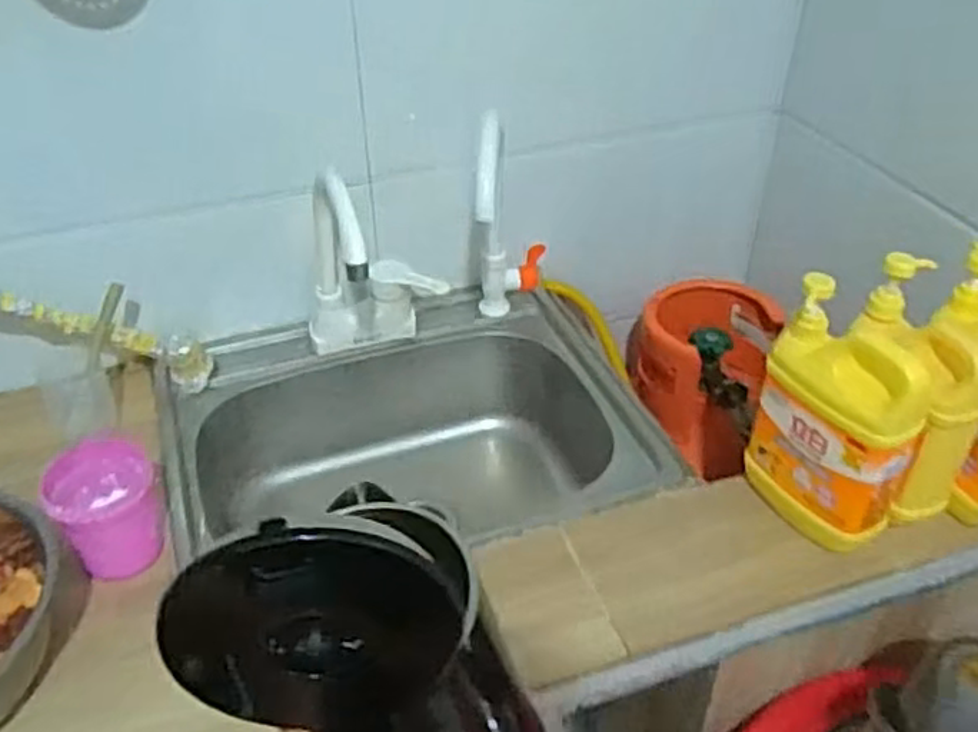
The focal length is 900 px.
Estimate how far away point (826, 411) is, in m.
0.805
